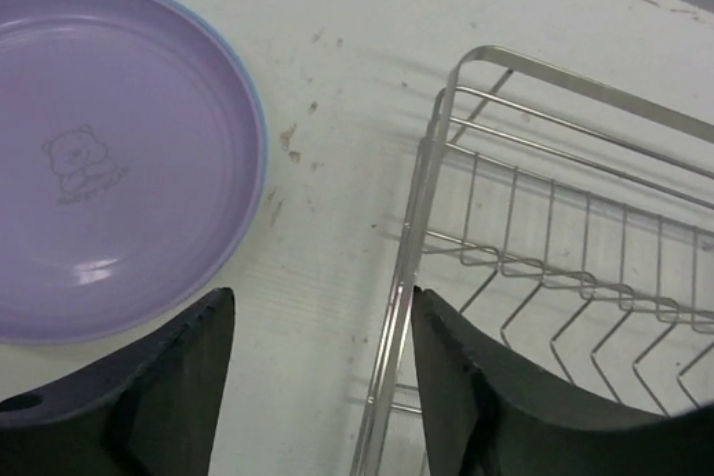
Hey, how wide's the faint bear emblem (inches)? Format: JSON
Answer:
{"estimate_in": 1.2}
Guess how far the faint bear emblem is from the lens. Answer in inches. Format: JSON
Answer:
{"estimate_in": 11.6}
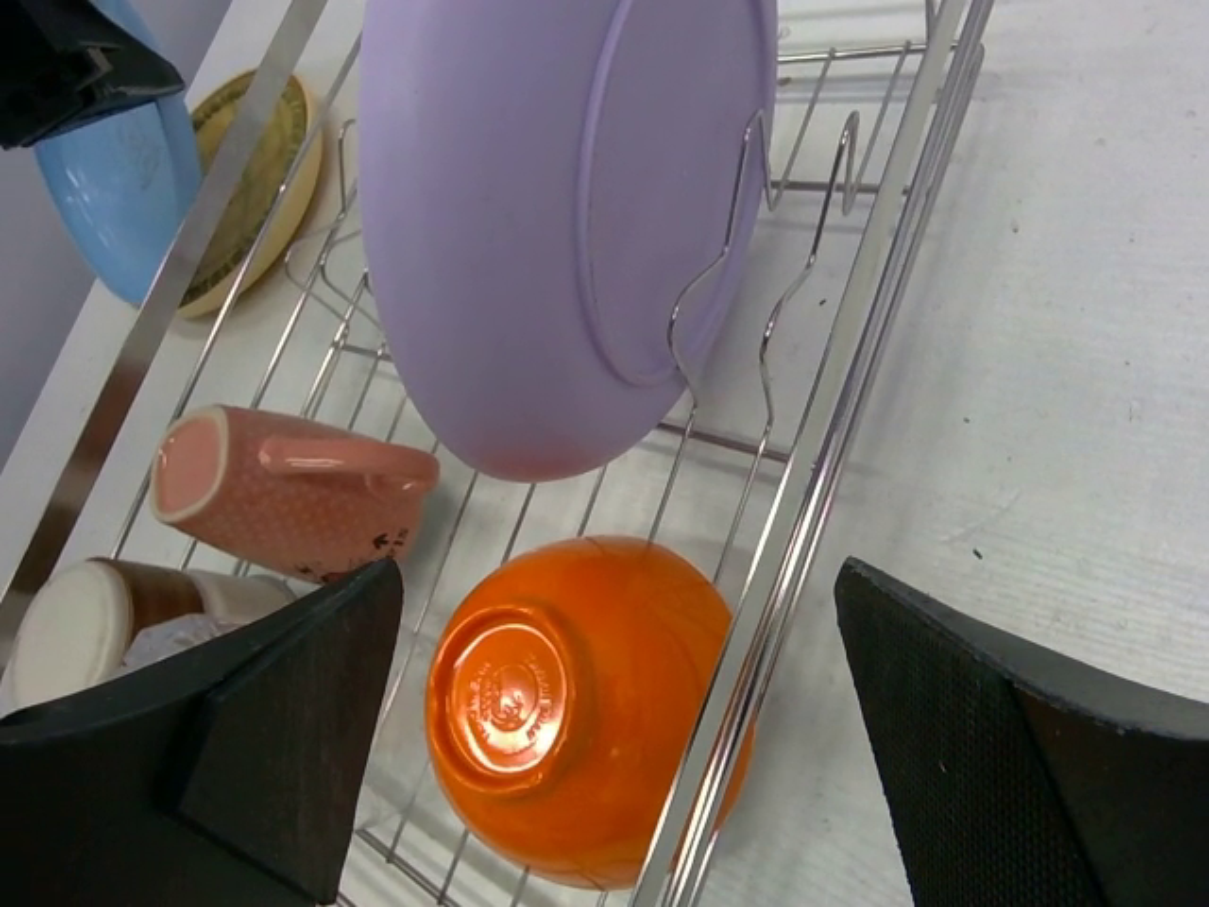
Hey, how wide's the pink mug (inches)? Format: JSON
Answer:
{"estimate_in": 2.3}
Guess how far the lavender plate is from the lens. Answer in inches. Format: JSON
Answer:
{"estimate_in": 5.9}
